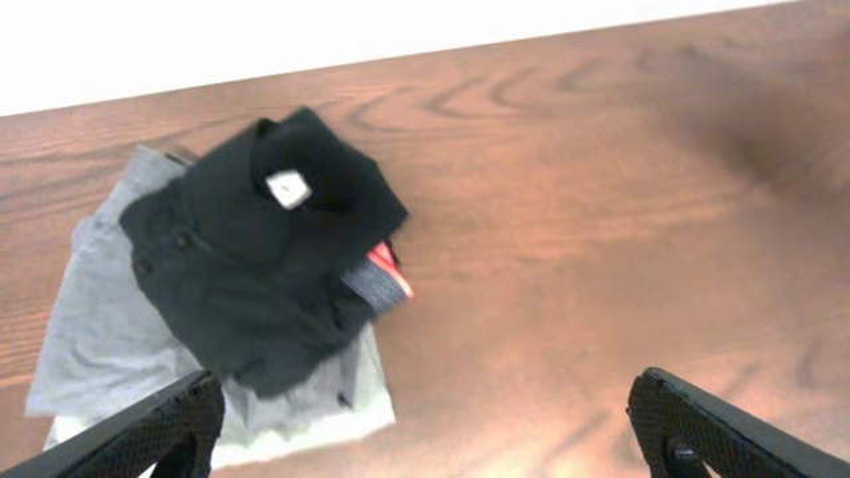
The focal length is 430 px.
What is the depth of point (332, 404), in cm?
39.0
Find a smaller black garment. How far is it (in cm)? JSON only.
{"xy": [241, 259], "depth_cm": 35.5}
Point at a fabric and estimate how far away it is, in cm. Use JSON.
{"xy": [113, 353], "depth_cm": 36.9}
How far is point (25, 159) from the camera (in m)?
0.533
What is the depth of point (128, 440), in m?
0.065
